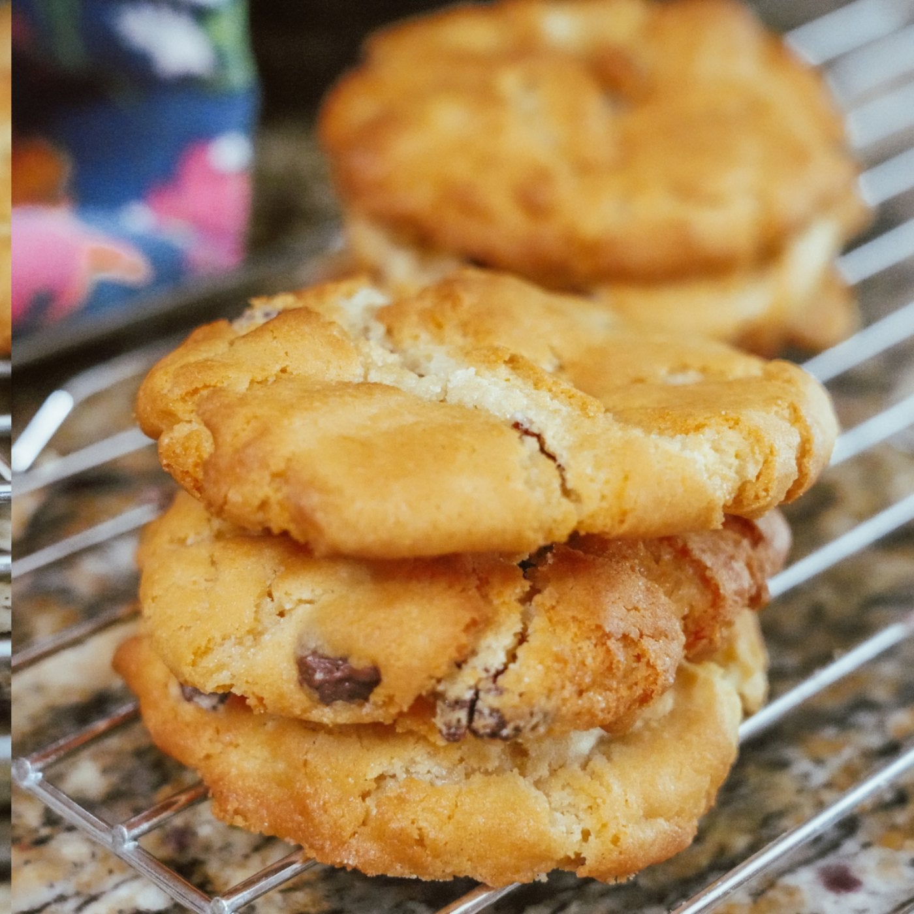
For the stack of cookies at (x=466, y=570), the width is 75 mm.
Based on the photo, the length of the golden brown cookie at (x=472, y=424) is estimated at 81 mm.
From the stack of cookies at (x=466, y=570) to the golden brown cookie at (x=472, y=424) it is 17 mm.
